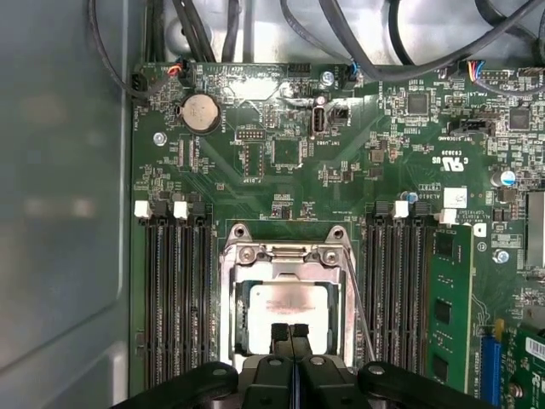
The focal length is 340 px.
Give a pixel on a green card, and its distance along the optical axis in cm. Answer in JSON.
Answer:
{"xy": [447, 308], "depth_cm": 16.9}

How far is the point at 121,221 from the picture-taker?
0.18m

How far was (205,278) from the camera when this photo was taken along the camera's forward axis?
191 millimetres

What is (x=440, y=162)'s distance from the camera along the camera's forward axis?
0.625 feet

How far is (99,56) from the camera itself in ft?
0.53

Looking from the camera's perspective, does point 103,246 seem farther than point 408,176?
No

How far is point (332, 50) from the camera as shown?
0.666 feet

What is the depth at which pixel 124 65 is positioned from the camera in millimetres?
185

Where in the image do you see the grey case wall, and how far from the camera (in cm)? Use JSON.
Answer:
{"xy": [60, 214], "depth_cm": 13.4}

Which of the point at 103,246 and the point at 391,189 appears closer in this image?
the point at 103,246

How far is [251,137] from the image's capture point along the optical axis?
19.2 cm

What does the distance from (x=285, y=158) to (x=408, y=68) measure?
8.6 centimetres

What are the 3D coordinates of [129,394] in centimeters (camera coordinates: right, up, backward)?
(-8.2, -10.8, -19.4)

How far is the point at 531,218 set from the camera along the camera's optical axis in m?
0.19

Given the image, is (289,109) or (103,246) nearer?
(103,246)

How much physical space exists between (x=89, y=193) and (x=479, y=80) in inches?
7.95

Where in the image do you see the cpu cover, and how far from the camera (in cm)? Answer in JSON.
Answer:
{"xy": [285, 254], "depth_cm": 18.6}

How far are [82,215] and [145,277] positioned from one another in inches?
2.21

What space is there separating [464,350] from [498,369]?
0.04 m

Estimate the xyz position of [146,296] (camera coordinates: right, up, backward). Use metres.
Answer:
(-0.071, -0.050, -0.191)
